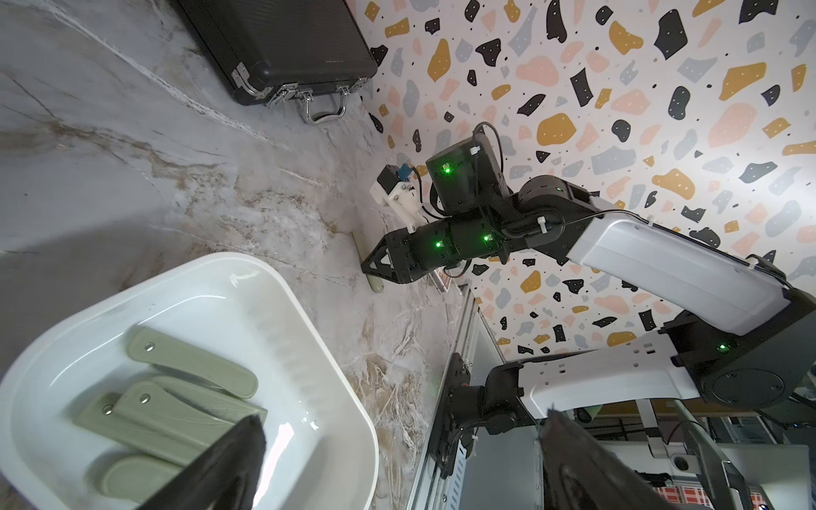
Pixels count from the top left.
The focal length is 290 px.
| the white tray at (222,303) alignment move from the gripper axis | 165 mm to the left and 58 mm down |
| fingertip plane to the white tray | 156 mm |
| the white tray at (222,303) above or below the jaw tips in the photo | above |
